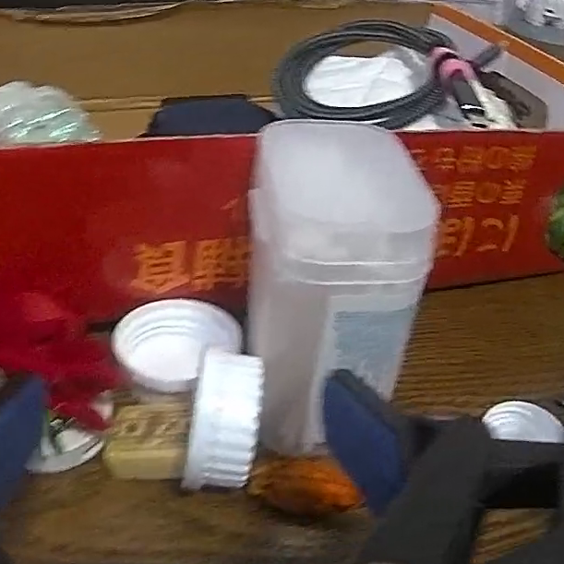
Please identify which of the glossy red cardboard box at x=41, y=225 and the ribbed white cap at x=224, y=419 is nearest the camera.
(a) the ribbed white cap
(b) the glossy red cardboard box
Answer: a
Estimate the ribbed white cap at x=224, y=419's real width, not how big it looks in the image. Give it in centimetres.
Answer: 1.7 centimetres.
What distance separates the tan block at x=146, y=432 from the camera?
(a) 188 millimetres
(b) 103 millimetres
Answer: a
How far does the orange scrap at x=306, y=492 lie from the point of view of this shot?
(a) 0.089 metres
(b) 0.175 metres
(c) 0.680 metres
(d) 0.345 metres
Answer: b
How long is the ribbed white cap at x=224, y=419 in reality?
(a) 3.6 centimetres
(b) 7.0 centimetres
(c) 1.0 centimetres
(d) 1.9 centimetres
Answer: a
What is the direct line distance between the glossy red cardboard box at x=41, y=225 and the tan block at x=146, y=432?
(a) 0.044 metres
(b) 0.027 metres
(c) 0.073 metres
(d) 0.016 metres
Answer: c
